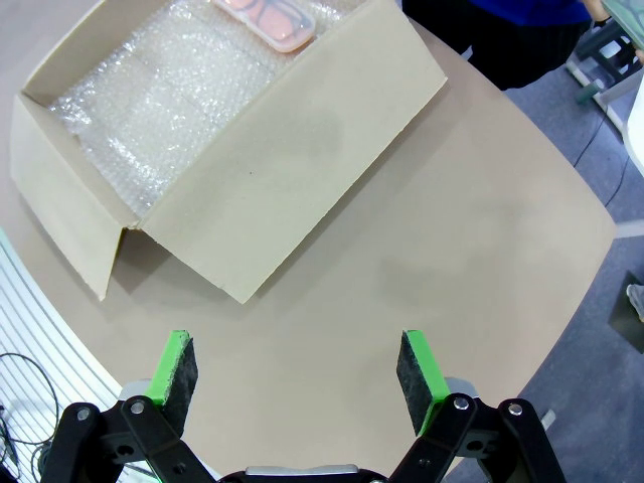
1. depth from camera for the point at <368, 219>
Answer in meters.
0.394
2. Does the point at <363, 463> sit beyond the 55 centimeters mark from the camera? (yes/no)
no
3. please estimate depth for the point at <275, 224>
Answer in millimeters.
344
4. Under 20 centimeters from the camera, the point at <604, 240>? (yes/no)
no
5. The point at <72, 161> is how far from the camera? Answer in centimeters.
29.1
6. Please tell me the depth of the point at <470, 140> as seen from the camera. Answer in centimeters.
40.5
